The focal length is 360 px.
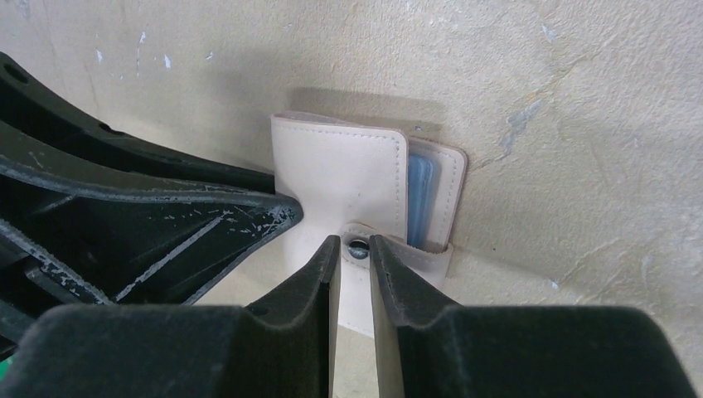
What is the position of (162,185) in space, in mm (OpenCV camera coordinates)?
(-71, -7, 129)

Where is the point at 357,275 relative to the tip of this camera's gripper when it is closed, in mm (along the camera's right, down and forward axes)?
(1, 18, 21)

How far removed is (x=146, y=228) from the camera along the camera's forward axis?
13.5cm

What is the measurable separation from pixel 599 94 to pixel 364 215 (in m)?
0.092

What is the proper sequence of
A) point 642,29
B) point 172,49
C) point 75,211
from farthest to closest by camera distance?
point 172,49
point 75,211
point 642,29

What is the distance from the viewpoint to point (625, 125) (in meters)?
0.107

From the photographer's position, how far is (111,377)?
0.030 metres

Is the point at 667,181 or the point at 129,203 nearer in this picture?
the point at 667,181

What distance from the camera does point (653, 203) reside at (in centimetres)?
11.1

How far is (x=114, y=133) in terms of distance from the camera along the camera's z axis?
146 mm

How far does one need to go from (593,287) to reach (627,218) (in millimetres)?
29

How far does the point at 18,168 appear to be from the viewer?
0.097 metres

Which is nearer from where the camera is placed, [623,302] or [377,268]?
[377,268]

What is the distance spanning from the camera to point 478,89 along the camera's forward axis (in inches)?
4.89

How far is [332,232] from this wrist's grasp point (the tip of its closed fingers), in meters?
0.020

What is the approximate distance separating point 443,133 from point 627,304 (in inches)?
3.54

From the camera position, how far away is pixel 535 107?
117 mm

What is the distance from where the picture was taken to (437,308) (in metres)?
0.075

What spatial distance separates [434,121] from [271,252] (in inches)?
5.26

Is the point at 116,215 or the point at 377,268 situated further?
the point at 116,215

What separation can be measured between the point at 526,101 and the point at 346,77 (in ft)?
0.228

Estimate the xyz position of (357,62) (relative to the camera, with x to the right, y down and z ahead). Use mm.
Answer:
(0, -57, 143)

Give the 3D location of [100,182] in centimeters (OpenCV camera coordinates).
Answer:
(-8.3, -0.7, 11.5)

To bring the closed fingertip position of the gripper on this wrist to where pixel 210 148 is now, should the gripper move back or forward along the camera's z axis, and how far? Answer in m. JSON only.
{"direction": "forward", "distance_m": 0.062}

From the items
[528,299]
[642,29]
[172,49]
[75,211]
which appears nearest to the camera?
[642,29]

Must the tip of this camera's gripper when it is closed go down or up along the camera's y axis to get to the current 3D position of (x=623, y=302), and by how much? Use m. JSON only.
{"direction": "down", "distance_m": 0.020}

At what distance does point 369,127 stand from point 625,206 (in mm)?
91
